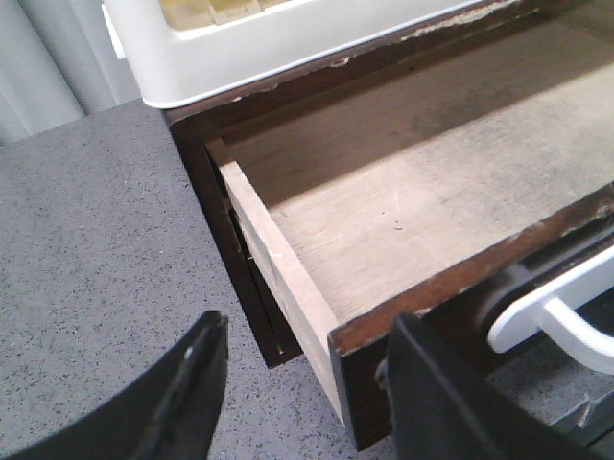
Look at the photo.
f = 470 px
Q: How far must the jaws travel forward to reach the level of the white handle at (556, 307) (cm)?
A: 4.2
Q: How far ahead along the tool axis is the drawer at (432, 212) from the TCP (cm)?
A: 15.6
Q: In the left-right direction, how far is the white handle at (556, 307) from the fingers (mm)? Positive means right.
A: 86
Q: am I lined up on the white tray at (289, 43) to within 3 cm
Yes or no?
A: No.
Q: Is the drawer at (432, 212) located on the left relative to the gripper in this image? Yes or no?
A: No.
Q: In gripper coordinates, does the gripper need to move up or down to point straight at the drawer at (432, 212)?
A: down
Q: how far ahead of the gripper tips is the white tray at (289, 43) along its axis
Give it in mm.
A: 132
